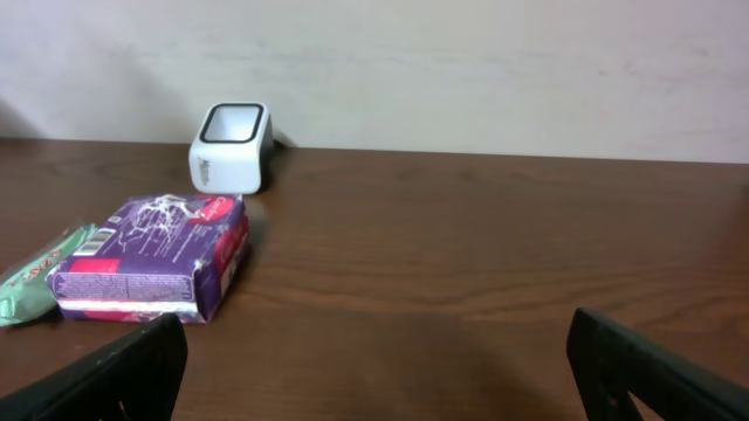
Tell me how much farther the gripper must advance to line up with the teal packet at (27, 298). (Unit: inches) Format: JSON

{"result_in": 6.1}

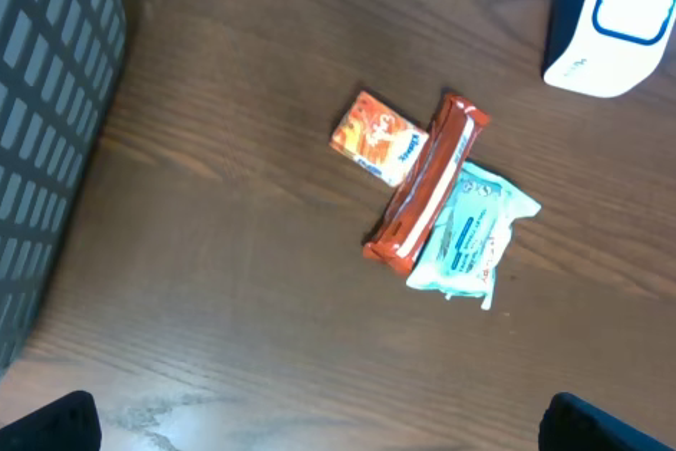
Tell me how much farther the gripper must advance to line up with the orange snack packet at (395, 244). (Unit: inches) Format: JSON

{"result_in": 12.0}

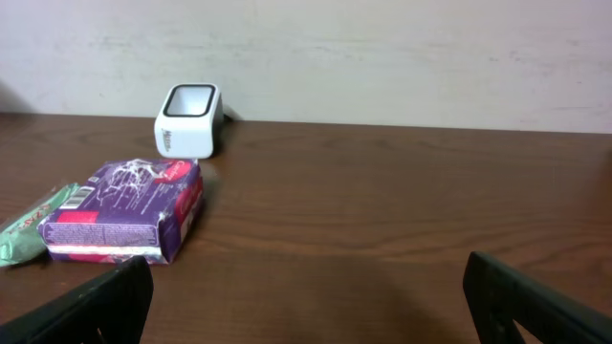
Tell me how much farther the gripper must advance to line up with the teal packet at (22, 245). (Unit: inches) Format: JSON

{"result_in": 6.1}

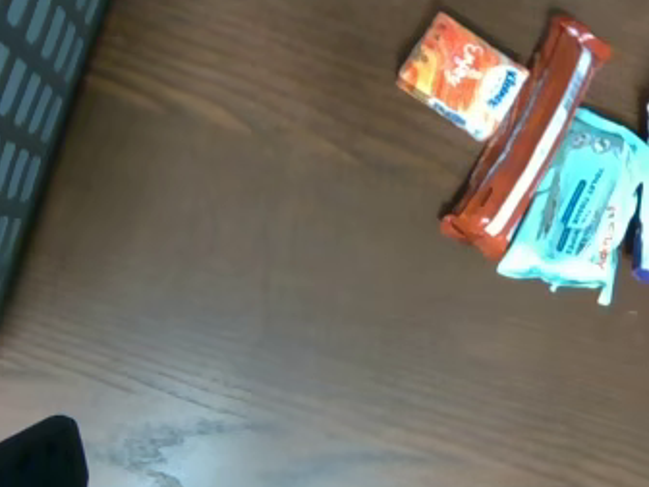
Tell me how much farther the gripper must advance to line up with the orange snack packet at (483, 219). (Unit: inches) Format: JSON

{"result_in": 12.0}

